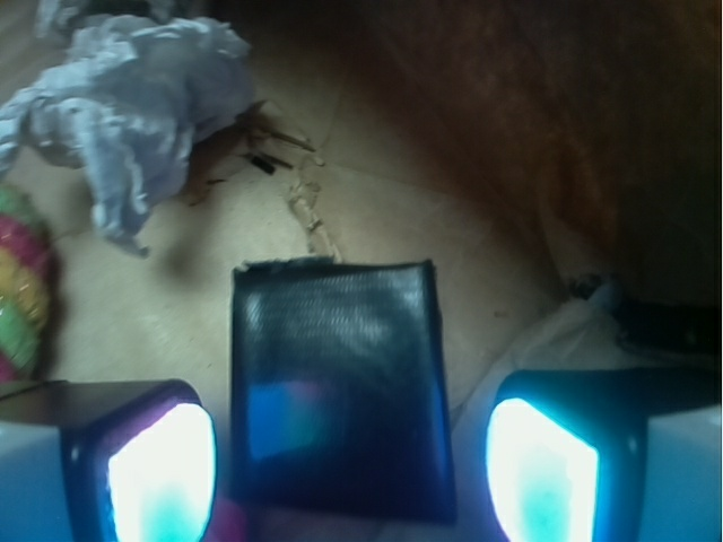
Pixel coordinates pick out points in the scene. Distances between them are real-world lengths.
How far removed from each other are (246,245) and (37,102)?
0.053 meters

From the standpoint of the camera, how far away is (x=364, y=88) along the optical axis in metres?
0.113

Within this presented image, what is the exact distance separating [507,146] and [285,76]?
0.228 ft

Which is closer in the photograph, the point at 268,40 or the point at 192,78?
the point at 192,78

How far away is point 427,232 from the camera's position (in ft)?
0.340

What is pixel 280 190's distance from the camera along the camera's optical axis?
102mm

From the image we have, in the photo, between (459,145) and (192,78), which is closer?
(192,78)

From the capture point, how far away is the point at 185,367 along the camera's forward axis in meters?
0.088

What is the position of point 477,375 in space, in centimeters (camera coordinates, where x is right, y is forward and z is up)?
(3.4, 9.5, -2.5)

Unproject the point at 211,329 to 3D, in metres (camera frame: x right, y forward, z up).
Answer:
(-0.032, 0.091, -0.013)

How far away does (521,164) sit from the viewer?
10.6cm

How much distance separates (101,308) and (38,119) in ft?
0.147

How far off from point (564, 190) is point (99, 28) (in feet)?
0.389

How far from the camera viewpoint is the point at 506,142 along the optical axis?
10.7cm

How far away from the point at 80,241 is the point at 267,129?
0.058 metres

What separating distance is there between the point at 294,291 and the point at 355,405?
24 millimetres

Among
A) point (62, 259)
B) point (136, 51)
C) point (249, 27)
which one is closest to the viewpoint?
point (136, 51)

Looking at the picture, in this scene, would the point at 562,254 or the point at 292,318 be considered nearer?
the point at 292,318

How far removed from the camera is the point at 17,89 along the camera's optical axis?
0.100 metres

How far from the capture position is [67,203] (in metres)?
0.095

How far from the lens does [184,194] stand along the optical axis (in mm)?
98

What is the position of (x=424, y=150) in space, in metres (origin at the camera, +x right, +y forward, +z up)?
(0.024, 0.110, 0.037)

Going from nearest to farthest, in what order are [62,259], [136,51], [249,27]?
[136,51], [62,259], [249,27]
